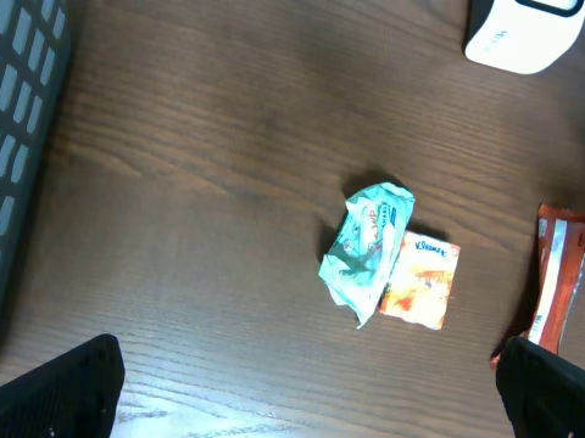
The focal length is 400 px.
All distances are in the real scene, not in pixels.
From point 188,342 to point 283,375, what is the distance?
8.3 cm

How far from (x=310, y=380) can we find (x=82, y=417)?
0.273m

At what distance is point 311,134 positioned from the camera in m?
0.360

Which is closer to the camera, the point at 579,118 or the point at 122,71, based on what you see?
the point at 122,71

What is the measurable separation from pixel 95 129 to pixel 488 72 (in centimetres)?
37.5

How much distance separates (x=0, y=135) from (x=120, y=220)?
10.3 cm

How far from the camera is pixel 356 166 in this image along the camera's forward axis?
0.362m

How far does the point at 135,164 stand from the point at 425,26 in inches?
12.12

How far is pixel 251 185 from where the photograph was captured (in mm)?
347

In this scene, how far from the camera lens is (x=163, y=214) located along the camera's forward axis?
0.334m

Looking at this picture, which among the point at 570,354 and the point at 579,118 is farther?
the point at 579,118

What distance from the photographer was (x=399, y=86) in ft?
1.238

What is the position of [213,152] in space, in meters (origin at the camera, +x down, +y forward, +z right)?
(-0.057, 0.346, -0.068)

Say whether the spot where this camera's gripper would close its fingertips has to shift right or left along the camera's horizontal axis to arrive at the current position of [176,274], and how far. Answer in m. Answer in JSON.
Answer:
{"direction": "left", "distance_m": 0.099}

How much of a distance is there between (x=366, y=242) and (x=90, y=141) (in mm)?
242

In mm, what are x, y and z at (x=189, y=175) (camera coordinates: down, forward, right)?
(-37, 341, -87)

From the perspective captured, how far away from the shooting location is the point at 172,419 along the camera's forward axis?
1.038ft

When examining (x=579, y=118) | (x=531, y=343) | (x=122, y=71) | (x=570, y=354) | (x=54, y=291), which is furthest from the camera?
(x=579, y=118)

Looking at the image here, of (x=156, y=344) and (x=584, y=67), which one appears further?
(x=584, y=67)

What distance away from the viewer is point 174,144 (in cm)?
34.2

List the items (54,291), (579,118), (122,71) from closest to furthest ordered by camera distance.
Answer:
(54,291), (122,71), (579,118)

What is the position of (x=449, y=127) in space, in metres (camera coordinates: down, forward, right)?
(-0.090, 0.380, 0.153)

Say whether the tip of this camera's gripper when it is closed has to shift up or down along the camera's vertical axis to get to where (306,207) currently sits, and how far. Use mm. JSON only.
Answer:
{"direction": "up", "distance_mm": 44}

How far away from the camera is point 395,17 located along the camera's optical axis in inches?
15.20

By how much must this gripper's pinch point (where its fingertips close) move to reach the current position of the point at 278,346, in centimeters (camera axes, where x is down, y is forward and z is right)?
(7.3, 23.9, -1.4)

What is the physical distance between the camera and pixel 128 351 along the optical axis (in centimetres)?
31.8

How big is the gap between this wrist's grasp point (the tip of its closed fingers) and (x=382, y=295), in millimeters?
246
